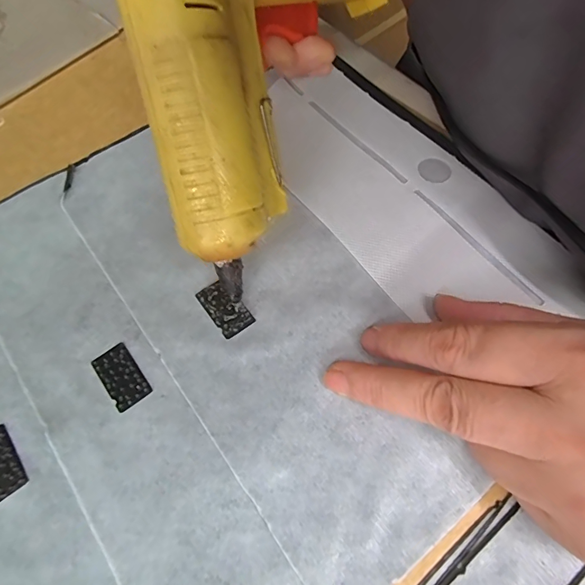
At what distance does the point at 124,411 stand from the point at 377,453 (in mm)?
108

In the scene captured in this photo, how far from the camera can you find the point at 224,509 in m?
0.16

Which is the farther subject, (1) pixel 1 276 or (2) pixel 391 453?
(1) pixel 1 276

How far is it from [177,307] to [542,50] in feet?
0.64

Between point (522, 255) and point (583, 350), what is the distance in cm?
9.9

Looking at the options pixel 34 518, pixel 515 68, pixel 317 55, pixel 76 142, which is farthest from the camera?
pixel 76 142

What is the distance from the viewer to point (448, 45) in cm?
20.5

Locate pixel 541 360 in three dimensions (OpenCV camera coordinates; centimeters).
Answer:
(7.7, 2.1, 12.8)

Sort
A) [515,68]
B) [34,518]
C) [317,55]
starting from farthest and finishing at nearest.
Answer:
[317,55] → [515,68] → [34,518]

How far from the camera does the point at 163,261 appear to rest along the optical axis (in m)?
0.21

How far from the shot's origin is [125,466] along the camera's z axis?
0.17 meters

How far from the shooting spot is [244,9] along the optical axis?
0.542 ft

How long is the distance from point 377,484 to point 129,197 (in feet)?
0.61

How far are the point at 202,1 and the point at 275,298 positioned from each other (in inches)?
4.71

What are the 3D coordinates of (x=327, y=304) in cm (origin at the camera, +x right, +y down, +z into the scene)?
(1.7, 0.6, 19.5)

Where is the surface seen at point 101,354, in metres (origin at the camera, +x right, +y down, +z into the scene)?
(-0.088, 0.028, 0.189)

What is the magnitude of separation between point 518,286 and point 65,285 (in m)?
0.22

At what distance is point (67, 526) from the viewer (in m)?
0.16

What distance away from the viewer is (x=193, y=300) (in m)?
0.20

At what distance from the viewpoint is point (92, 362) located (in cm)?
18.6

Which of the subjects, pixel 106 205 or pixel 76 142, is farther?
pixel 76 142

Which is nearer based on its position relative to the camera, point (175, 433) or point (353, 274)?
point (175, 433)

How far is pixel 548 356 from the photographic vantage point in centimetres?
12.7
